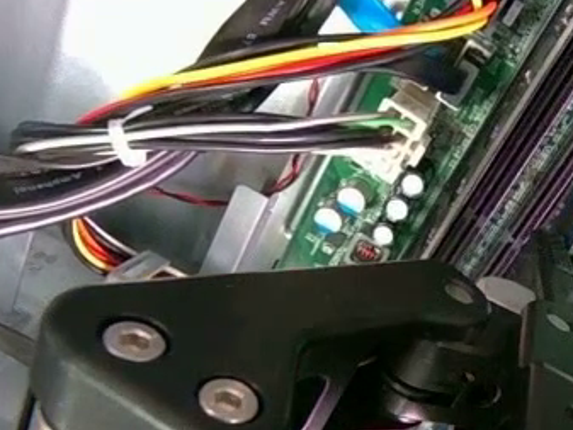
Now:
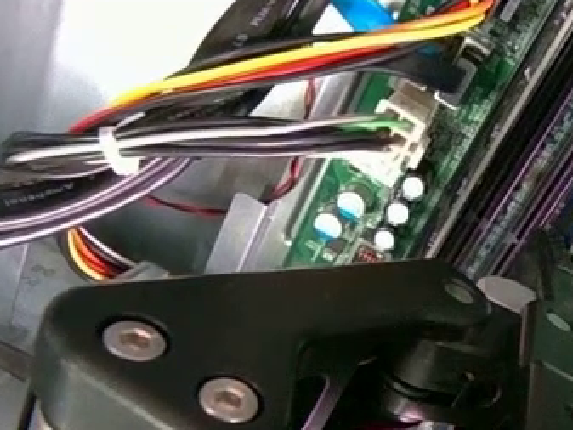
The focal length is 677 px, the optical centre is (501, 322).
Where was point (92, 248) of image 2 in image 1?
[96, 237]
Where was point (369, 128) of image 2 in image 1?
[372, 126]
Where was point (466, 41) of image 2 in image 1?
[468, 43]
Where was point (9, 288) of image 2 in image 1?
[13, 273]
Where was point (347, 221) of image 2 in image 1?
[347, 216]
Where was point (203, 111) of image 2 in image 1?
[209, 106]
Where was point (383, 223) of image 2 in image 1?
[382, 219]
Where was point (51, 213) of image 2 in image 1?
[58, 202]
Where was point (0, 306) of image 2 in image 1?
[4, 291]
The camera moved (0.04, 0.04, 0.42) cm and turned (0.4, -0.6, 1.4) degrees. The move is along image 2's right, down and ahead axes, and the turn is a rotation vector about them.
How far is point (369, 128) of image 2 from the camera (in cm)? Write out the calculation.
Same point in image 1: (372, 126)
Lens distortion: small
Corrected for the turn = (372, 126) rotated by (-0.4, 0.6, -1.4) degrees = (375, 135)
Parallax in y = 135 - 128 = 7 px, too small to triangulate
Depth ≈ 15.2 cm
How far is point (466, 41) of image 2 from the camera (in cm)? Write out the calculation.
Same point in image 1: (468, 43)
Lens distortion: small
Corrected for the turn = (468, 43) rotated by (-0.4, 0.6, -1.4) degrees = (468, 49)
Parallax in y = 49 - 41 = 8 px, too small to triangulate
Depth ≈ 16.0 cm
